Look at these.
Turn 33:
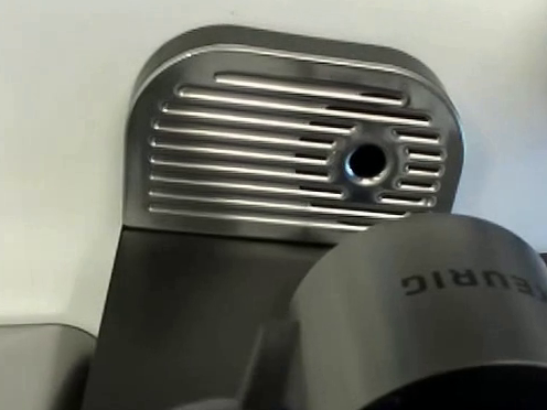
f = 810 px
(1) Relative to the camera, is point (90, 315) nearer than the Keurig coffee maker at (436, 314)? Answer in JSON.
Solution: {"answer": false}
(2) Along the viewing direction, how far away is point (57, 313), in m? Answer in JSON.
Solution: {"answer_m": 0.577}
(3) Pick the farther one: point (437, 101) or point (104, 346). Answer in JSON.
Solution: {"answer": "point (437, 101)"}
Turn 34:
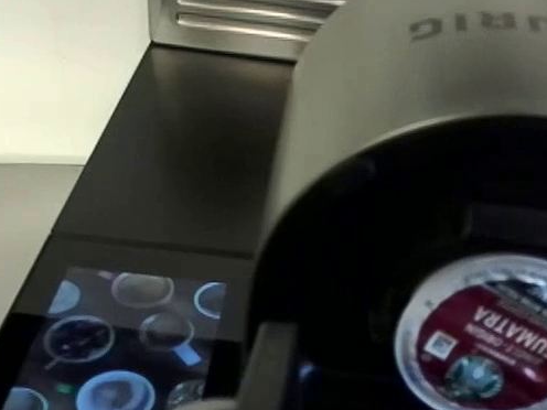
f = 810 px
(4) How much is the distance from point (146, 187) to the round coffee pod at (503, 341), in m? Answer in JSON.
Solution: {"answer_m": 0.187}
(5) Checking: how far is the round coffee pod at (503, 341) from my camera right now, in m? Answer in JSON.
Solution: {"answer_m": 0.182}
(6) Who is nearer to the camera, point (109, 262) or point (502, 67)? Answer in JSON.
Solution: {"answer": "point (502, 67)"}
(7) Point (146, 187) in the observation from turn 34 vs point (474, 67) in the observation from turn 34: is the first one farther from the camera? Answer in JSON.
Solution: {"answer": true}
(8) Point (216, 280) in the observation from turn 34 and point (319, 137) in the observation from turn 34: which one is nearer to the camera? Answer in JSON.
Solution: {"answer": "point (319, 137) in the observation from turn 34"}
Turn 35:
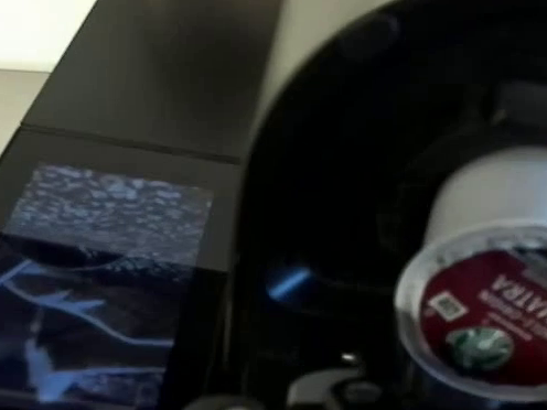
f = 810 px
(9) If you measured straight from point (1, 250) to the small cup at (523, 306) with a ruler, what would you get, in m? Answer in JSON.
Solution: {"answer_m": 0.156}
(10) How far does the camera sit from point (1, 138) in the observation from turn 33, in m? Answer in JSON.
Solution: {"answer_m": 0.509}
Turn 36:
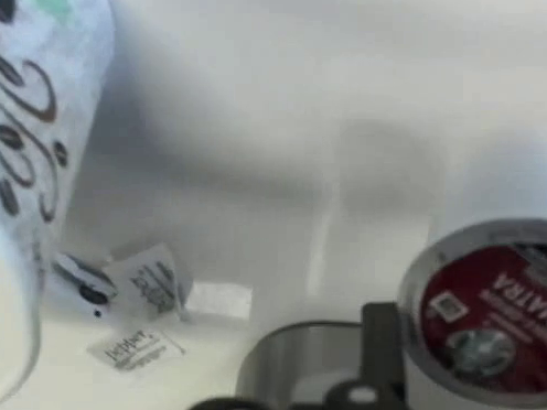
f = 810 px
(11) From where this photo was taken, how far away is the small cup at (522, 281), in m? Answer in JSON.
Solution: {"answer_m": 0.145}
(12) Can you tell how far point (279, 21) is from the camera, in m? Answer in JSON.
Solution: {"answer_m": 0.236}
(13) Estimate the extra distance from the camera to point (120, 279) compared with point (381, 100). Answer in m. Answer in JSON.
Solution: {"answer_m": 0.055}
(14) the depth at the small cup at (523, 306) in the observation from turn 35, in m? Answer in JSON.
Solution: {"answer_m": 0.138}
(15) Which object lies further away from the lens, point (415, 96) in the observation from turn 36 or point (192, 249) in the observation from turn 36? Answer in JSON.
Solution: {"answer": "point (192, 249) in the observation from turn 36"}
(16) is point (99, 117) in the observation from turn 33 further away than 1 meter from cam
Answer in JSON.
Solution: {"answer": false}
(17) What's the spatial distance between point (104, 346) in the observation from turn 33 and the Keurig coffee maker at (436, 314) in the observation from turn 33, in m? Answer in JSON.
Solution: {"answer_m": 0.198}
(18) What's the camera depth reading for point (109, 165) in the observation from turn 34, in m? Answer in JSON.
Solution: {"answer_m": 0.344}
